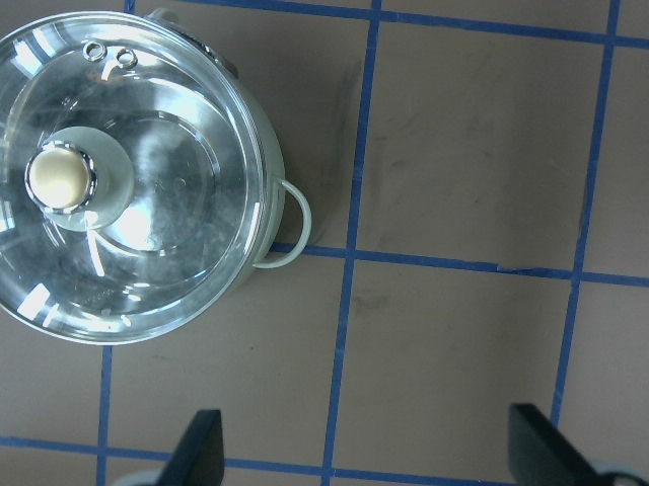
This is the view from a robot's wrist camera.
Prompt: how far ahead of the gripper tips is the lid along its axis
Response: 23.1 centimeters.

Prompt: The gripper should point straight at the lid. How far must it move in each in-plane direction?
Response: Left 17.0 centimeters / up 2.8 centimeters.

